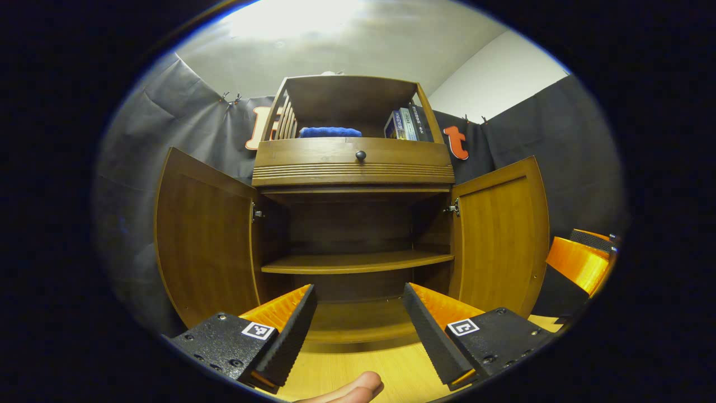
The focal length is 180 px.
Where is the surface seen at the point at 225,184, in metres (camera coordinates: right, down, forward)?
(-0.244, -0.041, 0.263)

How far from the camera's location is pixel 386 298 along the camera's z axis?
0.710 metres

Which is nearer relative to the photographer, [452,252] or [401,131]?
[452,252]

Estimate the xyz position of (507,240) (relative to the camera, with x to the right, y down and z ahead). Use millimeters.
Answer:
(289, 81, 248)

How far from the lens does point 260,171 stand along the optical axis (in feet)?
1.257

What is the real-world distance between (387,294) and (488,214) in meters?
0.617

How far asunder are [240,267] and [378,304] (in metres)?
0.602

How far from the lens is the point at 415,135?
0.575m

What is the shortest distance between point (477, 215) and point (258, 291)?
54.6 centimetres

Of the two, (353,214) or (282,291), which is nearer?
(282,291)

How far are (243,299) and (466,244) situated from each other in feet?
1.724

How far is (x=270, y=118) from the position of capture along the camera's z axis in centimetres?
44.9

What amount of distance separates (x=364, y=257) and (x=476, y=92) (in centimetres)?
172.9

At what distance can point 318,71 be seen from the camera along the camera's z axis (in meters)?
1.376

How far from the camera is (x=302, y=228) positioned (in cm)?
69.4

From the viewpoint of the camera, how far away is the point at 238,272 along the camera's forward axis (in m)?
0.272

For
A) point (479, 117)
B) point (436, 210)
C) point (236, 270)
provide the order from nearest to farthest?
point (236, 270)
point (436, 210)
point (479, 117)

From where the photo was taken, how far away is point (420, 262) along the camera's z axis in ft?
1.355

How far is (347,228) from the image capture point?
0.714 m

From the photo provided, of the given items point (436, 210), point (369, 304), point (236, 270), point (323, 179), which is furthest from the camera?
point (369, 304)

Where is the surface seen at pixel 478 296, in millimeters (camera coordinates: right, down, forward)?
(286, 250, 296)

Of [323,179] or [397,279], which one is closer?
[323,179]

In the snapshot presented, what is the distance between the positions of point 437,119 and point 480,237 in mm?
929
